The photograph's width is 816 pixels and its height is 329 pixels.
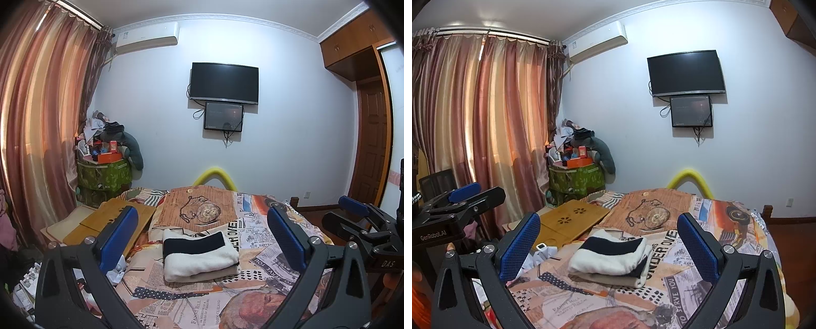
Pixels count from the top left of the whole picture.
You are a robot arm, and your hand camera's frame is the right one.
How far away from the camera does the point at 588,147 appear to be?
1.803 meters

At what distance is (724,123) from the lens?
123.1 cm

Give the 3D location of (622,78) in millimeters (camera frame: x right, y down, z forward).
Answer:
(106, -981, 1680)

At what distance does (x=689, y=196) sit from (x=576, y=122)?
5.804 ft

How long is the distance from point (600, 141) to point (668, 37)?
4.697ft

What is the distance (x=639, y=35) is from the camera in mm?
1435

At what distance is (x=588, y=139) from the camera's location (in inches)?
70.07

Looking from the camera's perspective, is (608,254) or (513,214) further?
(513,214)

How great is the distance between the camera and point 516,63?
146.8 centimetres

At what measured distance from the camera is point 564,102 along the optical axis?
2.208 m

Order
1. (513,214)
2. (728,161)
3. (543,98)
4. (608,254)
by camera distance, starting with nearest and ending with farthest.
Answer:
(608,254), (728,161), (513,214), (543,98)

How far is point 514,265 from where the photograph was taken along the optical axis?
0.063 m

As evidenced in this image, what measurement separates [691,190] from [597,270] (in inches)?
56.21

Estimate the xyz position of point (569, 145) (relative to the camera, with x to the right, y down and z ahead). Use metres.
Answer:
(-0.556, -0.245, 1.985)

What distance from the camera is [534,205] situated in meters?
1.664

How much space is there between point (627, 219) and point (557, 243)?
360 millimetres

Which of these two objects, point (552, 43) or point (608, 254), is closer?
point (608, 254)

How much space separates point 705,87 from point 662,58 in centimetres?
51.5

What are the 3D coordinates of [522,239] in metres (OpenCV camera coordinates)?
(-0.053, 0.043, 0.077)

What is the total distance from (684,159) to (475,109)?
2.201m

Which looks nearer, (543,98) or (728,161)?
(728,161)

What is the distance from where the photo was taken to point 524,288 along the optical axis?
0.311m

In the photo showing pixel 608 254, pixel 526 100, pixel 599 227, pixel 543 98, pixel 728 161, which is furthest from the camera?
pixel 543 98
